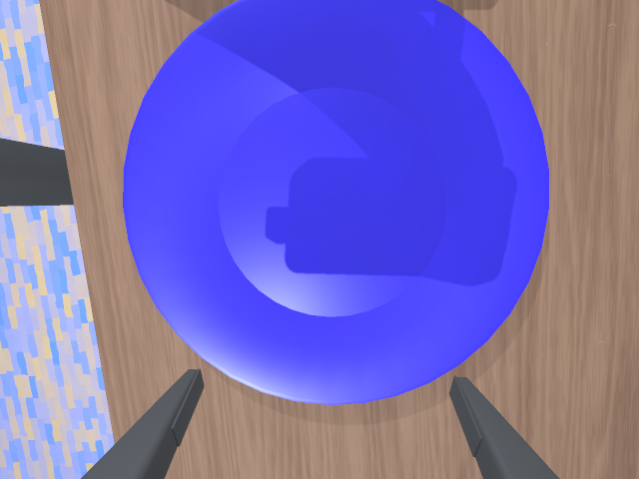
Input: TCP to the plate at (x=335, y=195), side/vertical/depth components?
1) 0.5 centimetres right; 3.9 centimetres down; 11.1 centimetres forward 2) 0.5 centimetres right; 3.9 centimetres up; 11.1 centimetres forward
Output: 2
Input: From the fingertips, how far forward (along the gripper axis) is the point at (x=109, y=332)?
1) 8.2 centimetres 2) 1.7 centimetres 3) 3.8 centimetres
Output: 1
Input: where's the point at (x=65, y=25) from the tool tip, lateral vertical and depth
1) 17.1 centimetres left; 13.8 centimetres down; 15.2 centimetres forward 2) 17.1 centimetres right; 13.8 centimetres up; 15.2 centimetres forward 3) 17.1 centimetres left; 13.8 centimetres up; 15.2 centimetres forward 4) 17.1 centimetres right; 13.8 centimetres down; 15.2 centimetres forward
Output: 3
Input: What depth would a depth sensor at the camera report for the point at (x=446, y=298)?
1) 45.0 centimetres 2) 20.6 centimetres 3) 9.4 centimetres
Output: 2
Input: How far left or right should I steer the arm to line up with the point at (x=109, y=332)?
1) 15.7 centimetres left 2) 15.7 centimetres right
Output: 1
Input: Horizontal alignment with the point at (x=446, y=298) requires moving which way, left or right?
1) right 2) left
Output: 1
